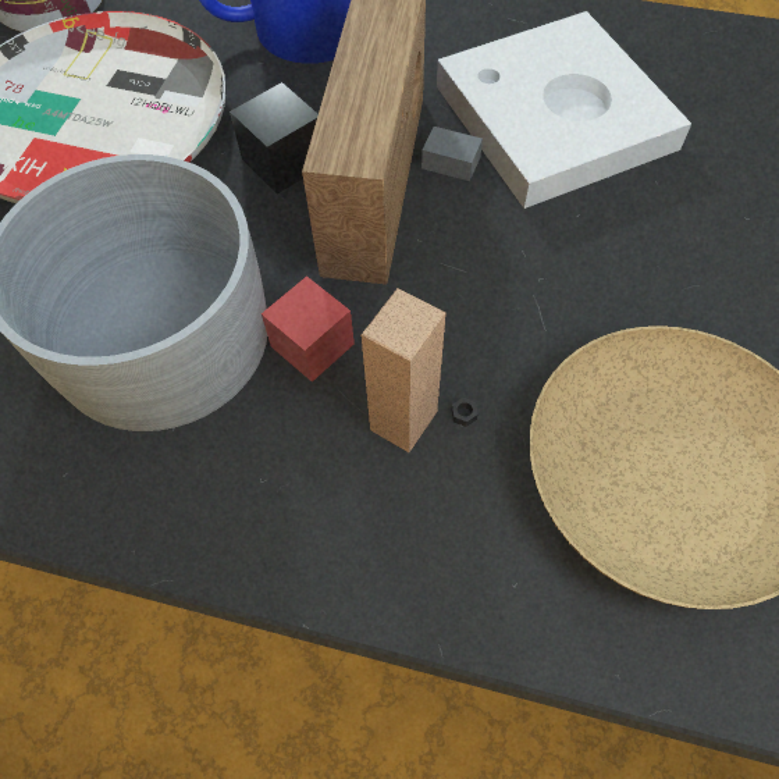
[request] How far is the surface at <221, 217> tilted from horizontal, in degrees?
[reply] 90
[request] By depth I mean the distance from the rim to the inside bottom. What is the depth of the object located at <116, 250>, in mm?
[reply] 74
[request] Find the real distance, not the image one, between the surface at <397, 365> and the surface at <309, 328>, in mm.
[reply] 89
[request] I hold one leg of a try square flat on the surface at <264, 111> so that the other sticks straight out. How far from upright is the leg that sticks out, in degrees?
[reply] 0
